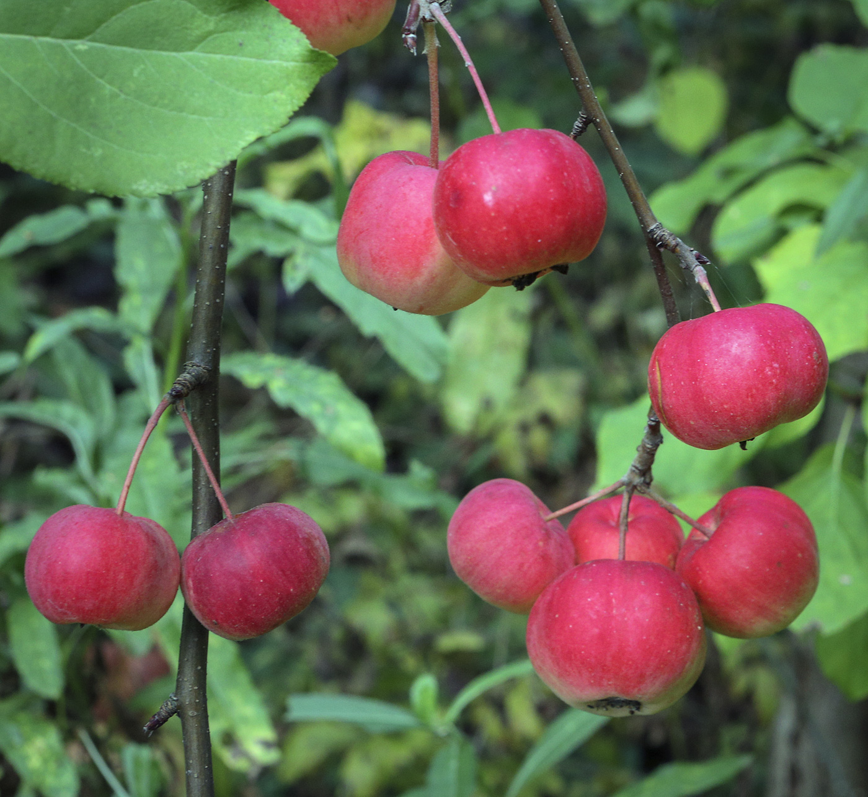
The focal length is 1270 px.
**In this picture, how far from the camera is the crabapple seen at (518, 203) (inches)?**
~9.5 in

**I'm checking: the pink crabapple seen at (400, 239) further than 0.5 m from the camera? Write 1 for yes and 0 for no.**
0

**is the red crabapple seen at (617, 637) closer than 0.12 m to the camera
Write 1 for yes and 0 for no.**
0

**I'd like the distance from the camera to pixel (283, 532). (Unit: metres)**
~0.268 m

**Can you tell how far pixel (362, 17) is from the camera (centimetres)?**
~26.5 cm

